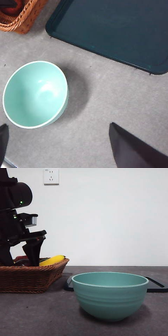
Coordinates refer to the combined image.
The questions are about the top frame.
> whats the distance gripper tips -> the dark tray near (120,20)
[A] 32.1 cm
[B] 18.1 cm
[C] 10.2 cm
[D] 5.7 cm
A
